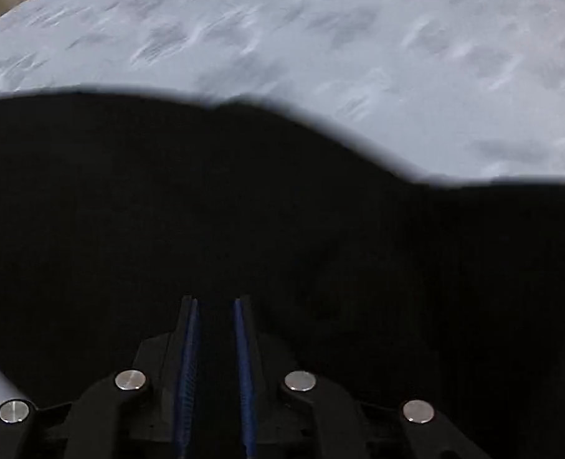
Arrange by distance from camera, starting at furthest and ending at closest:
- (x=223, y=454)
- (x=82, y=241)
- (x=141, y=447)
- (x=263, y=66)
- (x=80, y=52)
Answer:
(x=80, y=52) → (x=263, y=66) → (x=82, y=241) → (x=223, y=454) → (x=141, y=447)

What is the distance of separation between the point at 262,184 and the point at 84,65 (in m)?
0.292

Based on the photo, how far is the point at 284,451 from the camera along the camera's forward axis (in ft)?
0.216

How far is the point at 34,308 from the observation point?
0.173m

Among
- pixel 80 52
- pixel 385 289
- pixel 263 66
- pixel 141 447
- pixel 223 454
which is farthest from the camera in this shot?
pixel 80 52

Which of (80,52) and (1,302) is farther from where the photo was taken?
(80,52)

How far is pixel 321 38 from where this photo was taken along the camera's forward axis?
1.179 feet

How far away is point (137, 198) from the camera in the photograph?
21.6 centimetres

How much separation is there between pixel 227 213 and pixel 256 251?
3.0cm

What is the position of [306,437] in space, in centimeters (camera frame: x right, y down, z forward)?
(0.6, 4.0, 6.7)

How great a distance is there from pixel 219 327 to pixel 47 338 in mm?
92

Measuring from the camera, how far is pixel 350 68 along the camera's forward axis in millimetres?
324

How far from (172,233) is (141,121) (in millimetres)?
113

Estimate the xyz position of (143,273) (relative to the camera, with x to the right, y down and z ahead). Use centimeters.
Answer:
(-7.0, 2.3, 18.7)

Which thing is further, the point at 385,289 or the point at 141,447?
the point at 385,289

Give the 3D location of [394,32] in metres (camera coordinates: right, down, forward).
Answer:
(0.130, -0.211, 0.371)

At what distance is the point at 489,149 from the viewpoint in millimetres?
260

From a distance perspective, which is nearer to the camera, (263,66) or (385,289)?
(385,289)

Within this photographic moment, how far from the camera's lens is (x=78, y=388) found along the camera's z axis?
0.157m

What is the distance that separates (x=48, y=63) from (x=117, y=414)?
465mm

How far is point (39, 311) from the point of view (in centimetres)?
17.3

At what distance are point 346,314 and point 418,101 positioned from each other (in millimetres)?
210

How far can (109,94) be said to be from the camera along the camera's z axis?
0.954 ft
